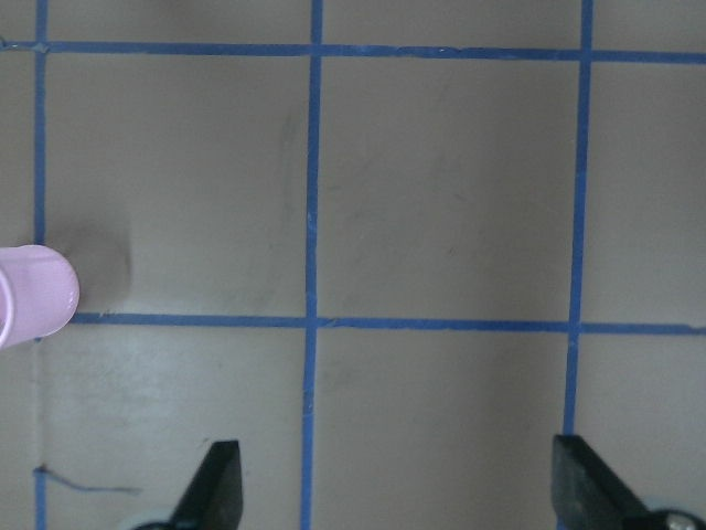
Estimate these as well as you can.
- Tell me the along-axis distance from the gripper's tips to the cup at pixel (32, 293). Tell me briefly.
- Still 0.234 m.
- Where is the cup at pixel (32, 293) left-right relative to the gripper fingers, and how far? Tell me briefly.
- My estimate is 0.260 m to the left.
- Please tell me how far I should go up or down in the gripper's frame to center on the cup at pixel (32, 293). Tell me briefly.
- About 0.010 m up.
